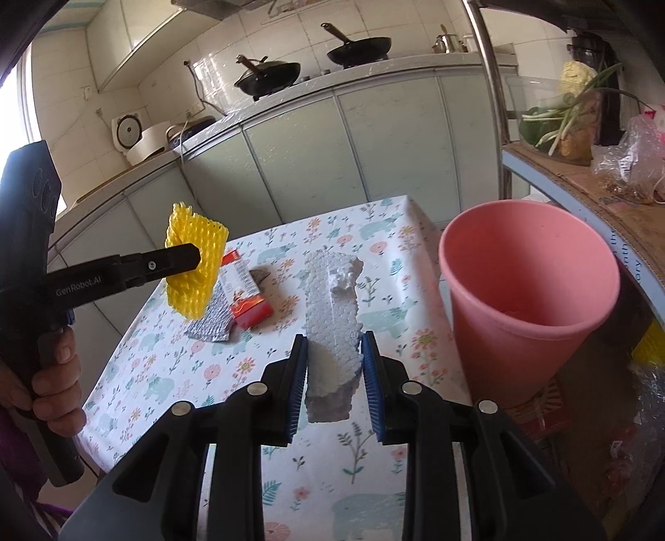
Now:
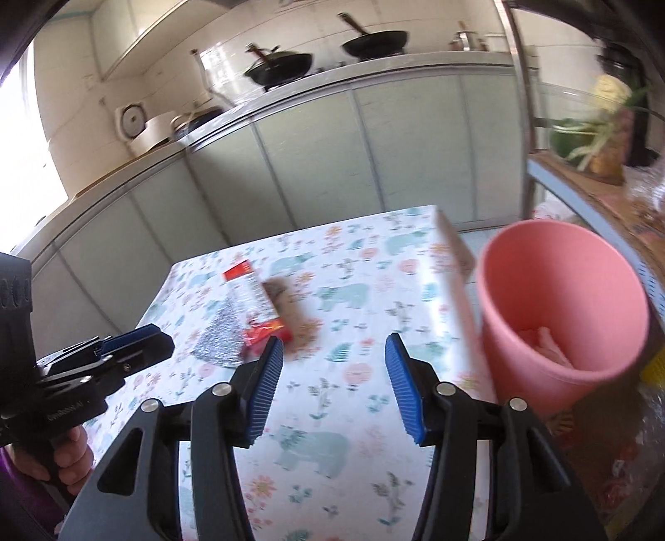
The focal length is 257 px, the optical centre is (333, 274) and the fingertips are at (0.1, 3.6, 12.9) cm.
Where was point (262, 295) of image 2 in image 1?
[248, 276]
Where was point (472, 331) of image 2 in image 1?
[432, 295]
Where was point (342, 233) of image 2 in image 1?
[322, 224]
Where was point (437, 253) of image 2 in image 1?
[404, 234]
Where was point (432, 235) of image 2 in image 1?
[401, 220]
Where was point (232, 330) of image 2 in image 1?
[221, 310]
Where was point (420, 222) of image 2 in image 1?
[392, 210]
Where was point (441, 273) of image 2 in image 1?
[406, 250]
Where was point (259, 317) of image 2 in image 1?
[243, 294]
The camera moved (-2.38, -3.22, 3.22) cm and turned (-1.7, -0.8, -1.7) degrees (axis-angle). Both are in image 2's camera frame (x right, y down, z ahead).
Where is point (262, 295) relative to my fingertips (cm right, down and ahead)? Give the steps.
In image 1: (248, 276)
Lens distortion: small
Corrected for the turn = (248, 276) rotated by (1.7, 0.8, 1.7) degrees = (252, 266)
Disparity in y = 266 - 295 = -29 px
Pixels from centre = 266 - 274 = -8 px
Depth = (focal length × move down - pixels from centre × move ahead) / disparity = (257 × (-3.22) - (-8) × 3.22) / (-29) = (-827.54 - (-25.76)) / (-29) = -801.78 / (-29) = 27.6 cm
Right of the camera ≈ -7.9 cm
Down from the camera ≈ 2.3 cm
Offset = (right, down, depth) - fingertips = (-7.9, 2.3, 27.6) - (0.1, 3.6, 12.9) = (-8.0, -1.3, 14.7) cm
Would the fingertips close on that exact spot? no
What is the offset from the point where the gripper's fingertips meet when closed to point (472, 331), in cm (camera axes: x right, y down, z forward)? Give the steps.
In image 1: (432, 295)
Lens distortion: too large to triangulate
Estimated depth ≈ 19.0 cm
Right of the camera ≈ 11.7 cm
Down from the camera ≈ 4.7 cm
Offset = (right, down, depth) - fingertips = (11.7, 4.7, 19.0) - (0.1, 3.6, 12.9) = (11.6, 1.1, 6.1) cm
Would the fingertips close on that exact spot? no
